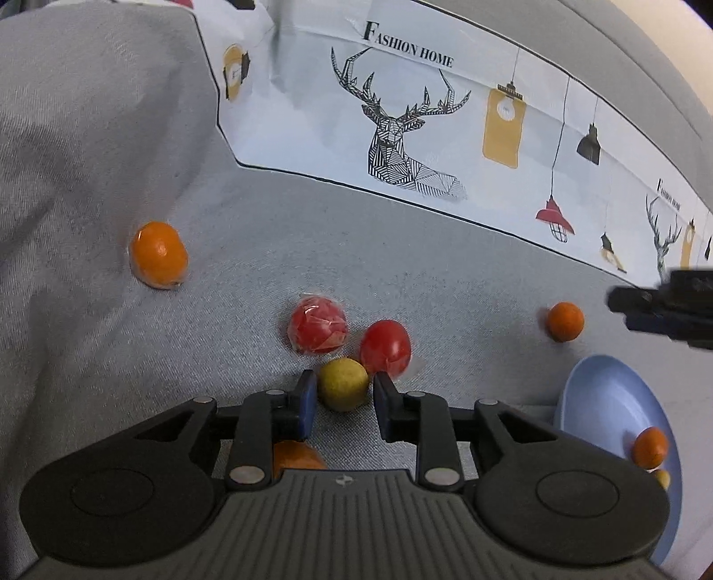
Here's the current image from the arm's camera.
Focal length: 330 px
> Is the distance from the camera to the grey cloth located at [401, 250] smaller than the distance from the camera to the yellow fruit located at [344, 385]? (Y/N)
N
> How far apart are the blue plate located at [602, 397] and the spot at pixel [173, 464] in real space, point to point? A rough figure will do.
30 cm
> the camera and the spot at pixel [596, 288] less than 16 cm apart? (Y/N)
N
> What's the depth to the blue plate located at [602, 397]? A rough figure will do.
21 cm
